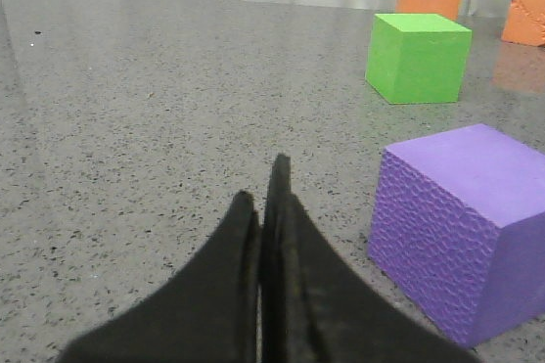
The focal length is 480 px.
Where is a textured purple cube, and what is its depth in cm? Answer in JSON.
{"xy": [475, 228], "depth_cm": 16.6}
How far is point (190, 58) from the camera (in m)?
0.482
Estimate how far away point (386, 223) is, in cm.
21.0
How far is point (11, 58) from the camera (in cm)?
45.2
